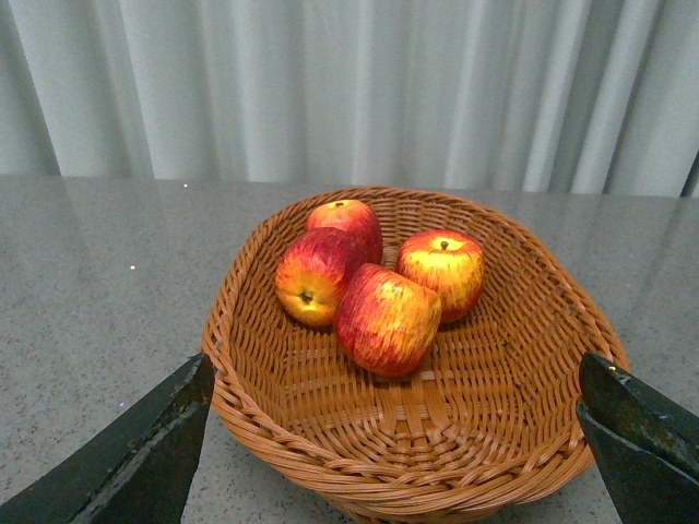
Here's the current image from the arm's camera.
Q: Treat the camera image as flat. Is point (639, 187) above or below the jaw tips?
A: above
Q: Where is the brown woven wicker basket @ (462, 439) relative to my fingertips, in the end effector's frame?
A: 5.6 cm to the right; 13.9 cm down; 8.8 cm forward
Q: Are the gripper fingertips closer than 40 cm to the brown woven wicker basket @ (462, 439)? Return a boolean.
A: true
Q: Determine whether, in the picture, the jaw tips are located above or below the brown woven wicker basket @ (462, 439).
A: above
